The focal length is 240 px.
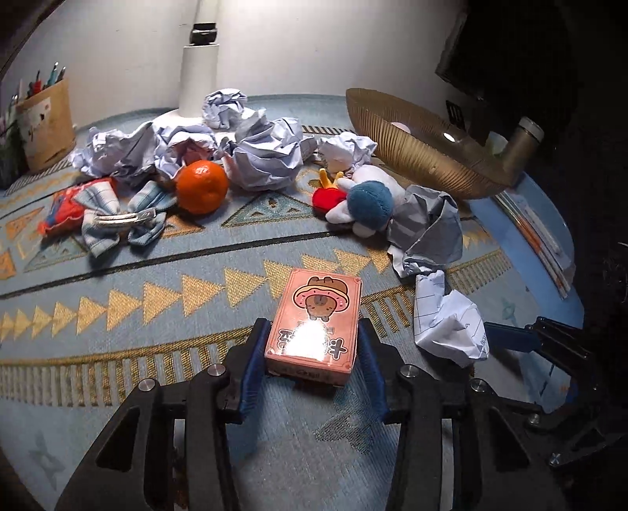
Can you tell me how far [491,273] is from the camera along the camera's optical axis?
216mm

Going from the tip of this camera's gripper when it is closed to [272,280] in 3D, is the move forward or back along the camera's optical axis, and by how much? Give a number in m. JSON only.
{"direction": "forward", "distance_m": 0.020}

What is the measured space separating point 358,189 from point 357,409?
146 mm

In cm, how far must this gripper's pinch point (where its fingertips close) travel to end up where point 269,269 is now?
4.8

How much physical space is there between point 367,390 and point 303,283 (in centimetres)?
7.1

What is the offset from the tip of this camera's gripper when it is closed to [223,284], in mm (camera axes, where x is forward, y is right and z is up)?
(10, -53, 21)

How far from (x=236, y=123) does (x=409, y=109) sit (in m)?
0.32

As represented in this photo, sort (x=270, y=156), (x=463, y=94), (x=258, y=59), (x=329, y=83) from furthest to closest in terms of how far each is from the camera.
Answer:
(x=463, y=94) → (x=329, y=83) → (x=258, y=59) → (x=270, y=156)

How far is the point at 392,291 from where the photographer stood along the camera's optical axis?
0.17 meters

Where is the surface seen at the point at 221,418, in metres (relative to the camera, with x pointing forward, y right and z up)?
(0.061, -0.028, -0.049)

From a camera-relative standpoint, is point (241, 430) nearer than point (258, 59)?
Yes

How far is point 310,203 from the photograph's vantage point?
0.21 meters

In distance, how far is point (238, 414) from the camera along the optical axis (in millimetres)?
64

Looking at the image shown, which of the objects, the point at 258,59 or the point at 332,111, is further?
the point at 332,111

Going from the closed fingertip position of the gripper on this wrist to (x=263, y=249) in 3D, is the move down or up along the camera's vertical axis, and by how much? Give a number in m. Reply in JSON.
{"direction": "up", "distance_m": 0.043}

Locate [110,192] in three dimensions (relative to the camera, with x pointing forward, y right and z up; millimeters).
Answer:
(130, -153, 53)

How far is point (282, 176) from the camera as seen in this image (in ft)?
0.63

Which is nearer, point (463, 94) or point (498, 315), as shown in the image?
point (498, 315)

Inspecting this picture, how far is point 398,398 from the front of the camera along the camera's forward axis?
2.65 inches

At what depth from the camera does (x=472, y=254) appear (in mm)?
226

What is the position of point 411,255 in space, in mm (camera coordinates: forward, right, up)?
(163, 72, 5)

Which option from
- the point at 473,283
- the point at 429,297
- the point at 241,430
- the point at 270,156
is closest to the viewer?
the point at 241,430

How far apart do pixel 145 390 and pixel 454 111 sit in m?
0.66

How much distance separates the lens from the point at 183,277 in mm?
136

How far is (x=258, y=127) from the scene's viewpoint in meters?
0.17

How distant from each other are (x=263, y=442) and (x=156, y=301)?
0.325ft

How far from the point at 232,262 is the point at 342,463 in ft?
0.45
